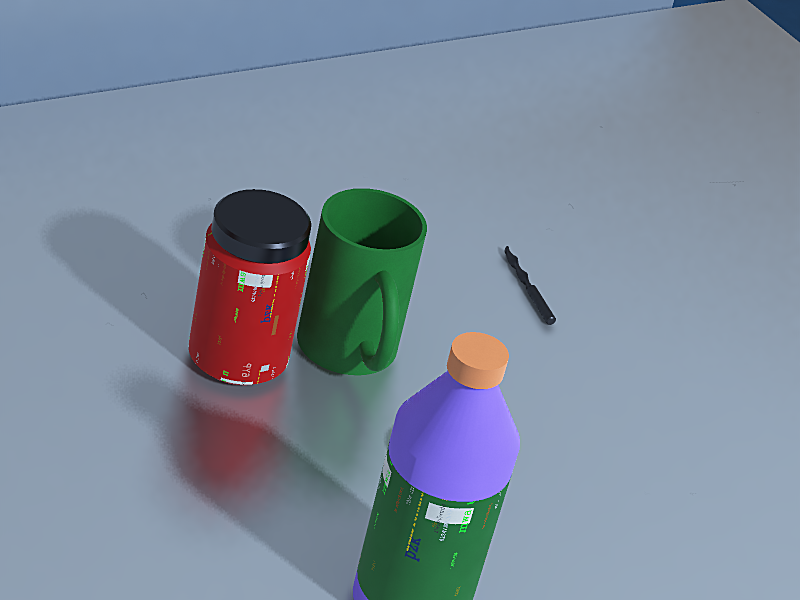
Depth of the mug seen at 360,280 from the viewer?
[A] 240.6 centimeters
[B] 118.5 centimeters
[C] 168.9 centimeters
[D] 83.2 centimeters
[B]

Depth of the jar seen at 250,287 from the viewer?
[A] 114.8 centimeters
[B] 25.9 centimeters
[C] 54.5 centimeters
[A]

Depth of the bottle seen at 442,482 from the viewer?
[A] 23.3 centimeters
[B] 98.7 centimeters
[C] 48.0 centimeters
[B]

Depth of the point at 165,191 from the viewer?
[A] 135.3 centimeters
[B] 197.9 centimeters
[A]

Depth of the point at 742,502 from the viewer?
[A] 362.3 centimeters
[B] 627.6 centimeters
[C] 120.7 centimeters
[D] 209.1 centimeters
[C]

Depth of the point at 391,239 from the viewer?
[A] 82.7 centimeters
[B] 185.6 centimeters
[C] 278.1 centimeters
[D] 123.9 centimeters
[D]

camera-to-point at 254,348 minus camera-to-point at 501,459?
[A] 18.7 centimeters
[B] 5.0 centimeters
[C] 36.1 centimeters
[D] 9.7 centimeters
[A]

